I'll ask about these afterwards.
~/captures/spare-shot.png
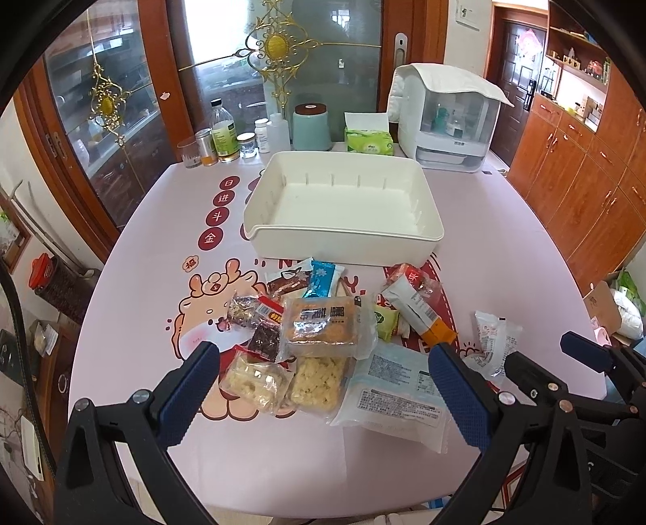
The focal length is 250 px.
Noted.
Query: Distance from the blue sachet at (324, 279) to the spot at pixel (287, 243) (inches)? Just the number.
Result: 3.2
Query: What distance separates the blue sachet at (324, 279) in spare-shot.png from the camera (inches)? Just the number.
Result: 13.9
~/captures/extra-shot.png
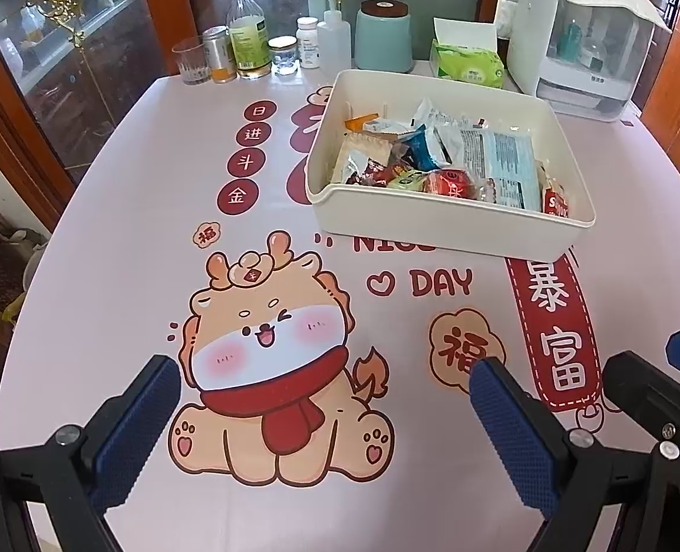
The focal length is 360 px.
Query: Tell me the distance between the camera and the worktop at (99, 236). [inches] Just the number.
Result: 16.4
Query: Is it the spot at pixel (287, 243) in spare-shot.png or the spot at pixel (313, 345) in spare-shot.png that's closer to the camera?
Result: spot at pixel (313, 345) in spare-shot.png
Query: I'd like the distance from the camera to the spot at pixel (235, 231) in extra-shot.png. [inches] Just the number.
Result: 16.3
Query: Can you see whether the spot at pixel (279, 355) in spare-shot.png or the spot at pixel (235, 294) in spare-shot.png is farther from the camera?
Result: spot at pixel (235, 294) in spare-shot.png
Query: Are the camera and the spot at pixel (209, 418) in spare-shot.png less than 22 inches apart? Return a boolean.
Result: true
